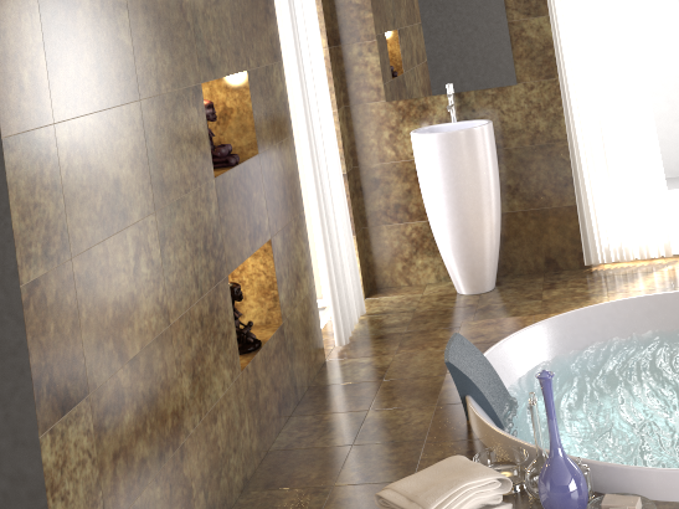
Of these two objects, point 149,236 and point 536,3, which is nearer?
point 149,236

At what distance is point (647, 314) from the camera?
4.84 meters

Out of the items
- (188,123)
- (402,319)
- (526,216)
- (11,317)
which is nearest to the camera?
(11,317)

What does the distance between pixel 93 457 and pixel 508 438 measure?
52.5 inches

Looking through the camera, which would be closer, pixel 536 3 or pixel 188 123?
pixel 188 123

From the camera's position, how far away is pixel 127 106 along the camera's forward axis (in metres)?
3.35

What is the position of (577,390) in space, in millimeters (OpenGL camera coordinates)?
(894, -485, -4312)

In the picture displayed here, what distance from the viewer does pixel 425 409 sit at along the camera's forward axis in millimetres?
4622

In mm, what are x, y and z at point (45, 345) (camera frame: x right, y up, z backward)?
(-723, -211, -2815)

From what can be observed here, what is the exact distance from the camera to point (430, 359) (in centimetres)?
519

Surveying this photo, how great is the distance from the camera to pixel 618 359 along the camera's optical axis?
14.9ft

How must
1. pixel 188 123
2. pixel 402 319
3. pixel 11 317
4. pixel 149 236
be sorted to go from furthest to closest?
pixel 402 319 > pixel 188 123 > pixel 149 236 > pixel 11 317

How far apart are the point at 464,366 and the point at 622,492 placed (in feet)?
2.90

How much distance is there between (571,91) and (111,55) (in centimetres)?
345

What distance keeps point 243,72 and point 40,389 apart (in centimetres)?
209

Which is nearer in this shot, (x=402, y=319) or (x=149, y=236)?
(x=149, y=236)

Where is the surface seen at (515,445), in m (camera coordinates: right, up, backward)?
(0.55, -0.57, -3.65)

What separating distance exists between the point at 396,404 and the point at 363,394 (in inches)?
8.6

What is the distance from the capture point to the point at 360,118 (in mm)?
6326

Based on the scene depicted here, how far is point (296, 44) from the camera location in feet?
17.2

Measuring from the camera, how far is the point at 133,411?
3299 mm

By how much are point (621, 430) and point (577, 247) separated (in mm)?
2445

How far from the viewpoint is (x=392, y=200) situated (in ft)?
21.0
